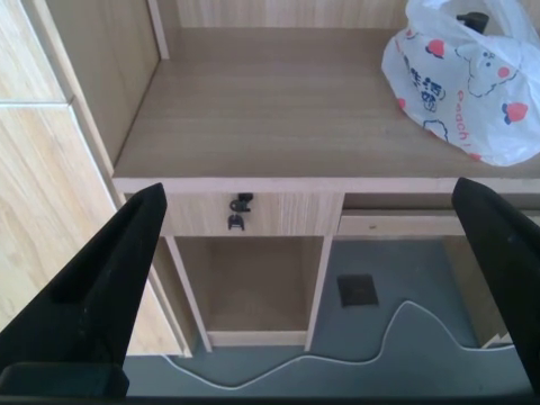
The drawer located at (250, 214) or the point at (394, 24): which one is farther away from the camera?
the point at (394, 24)
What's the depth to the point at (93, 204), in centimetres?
about 51.9 centimetres
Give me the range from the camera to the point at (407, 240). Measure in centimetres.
about 124.1 centimetres
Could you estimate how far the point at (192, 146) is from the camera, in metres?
about 0.526 metres
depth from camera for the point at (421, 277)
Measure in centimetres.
about 114.5 centimetres
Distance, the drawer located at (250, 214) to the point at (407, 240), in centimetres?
about 85.0 centimetres
